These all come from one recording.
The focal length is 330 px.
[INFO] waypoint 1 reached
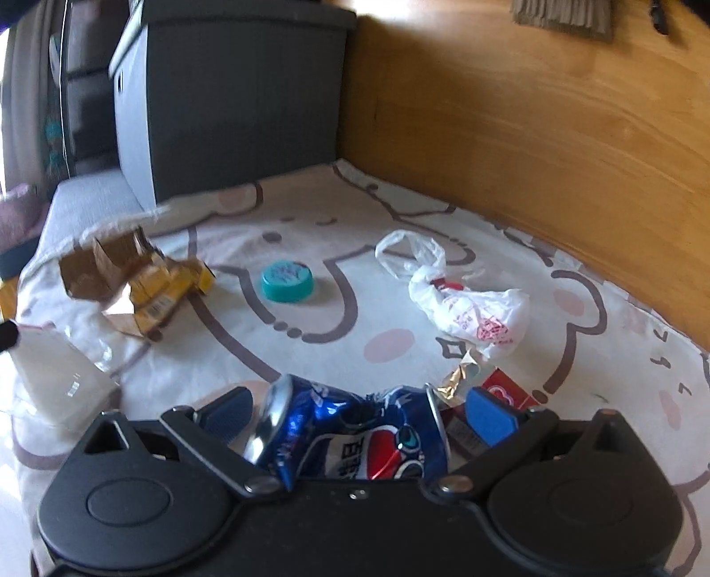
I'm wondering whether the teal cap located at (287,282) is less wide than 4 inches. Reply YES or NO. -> YES
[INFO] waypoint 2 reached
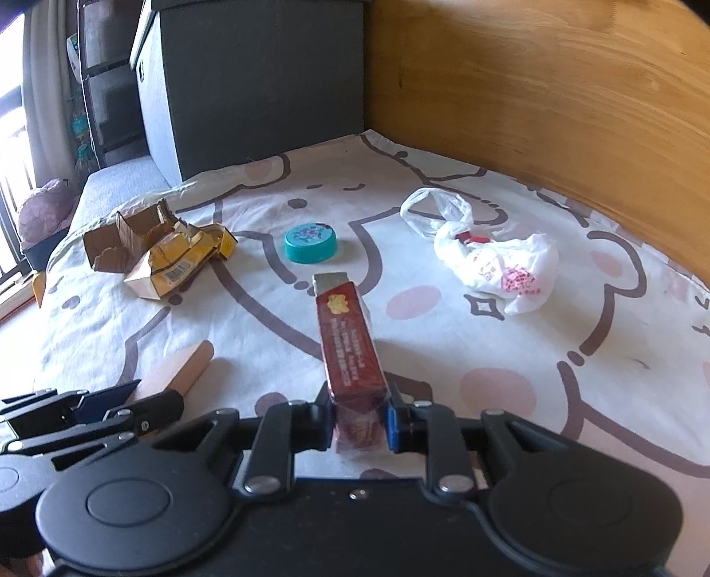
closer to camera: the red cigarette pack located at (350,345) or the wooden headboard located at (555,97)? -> the red cigarette pack
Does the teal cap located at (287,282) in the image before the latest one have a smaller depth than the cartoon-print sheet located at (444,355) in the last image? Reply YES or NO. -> NO
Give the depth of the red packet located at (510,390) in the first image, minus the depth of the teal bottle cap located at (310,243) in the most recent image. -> -3.4 inches
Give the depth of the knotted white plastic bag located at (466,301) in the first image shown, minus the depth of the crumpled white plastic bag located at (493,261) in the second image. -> 1.2 inches
